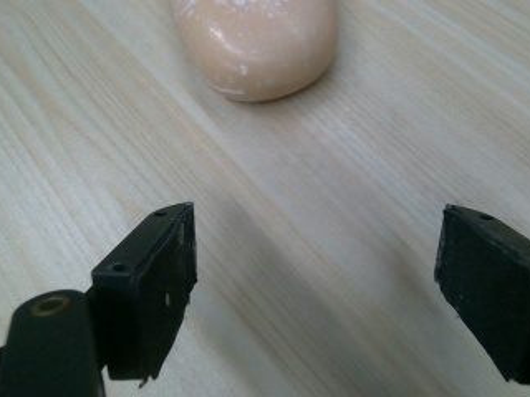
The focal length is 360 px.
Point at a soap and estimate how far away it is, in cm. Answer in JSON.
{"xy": [257, 42], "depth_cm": 11.4}
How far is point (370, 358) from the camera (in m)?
0.114
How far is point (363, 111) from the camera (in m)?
0.134
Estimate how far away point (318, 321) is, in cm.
11.7
